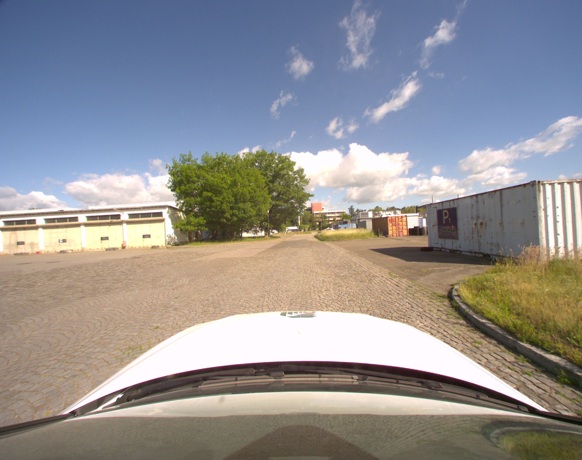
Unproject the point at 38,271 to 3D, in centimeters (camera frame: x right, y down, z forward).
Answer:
(-1409, 230, 1197)

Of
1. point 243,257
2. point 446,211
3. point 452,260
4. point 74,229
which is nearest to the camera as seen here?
point 452,260

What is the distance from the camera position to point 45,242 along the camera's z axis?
100ft

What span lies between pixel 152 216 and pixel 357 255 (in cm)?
2944

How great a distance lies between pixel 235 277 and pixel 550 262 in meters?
8.68

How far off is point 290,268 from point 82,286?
7.11m

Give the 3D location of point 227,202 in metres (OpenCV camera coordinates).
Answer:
(-8.86, -3.44, 28.37)

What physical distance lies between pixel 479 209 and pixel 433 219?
3.32 m

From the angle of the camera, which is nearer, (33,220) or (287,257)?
(287,257)

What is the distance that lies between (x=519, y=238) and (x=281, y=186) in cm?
3604

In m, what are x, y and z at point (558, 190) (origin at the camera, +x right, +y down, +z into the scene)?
(8.02, -1.15, 6.62)

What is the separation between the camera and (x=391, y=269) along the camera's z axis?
778cm

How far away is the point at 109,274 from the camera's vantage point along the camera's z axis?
978 centimetres

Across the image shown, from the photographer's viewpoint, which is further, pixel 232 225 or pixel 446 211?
pixel 232 225

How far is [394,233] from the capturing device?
2715 cm

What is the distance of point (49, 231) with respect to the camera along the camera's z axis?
30524mm

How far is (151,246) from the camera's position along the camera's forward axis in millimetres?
29943

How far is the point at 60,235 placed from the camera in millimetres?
30440

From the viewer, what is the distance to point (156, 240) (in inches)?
1176

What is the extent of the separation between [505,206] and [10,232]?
5295cm

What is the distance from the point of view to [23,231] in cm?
3067

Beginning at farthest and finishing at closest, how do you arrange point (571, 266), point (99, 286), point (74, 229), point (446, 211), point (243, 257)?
point (74, 229), point (243, 257), point (446, 211), point (99, 286), point (571, 266)
